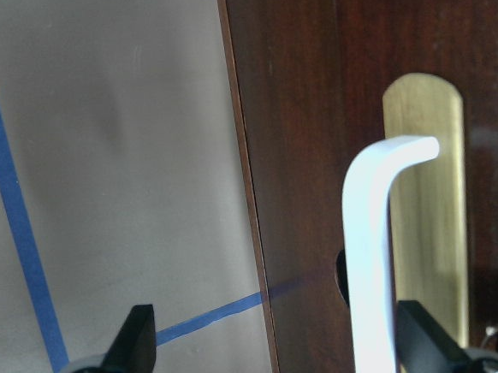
Query: Tell me the distance from the camera to the white handle at [368, 244]. Use metres. Round it. Reply in plain English.
Result: It's roughly 0.13 m from the lens.
Query: Estimate the sideways and vertical offset of the white handle at [368, 244] from the gripper's line of sight. Use metres. Round it. Reply in plain English.
Result: Just 0.03 m to the right and 0.04 m up.
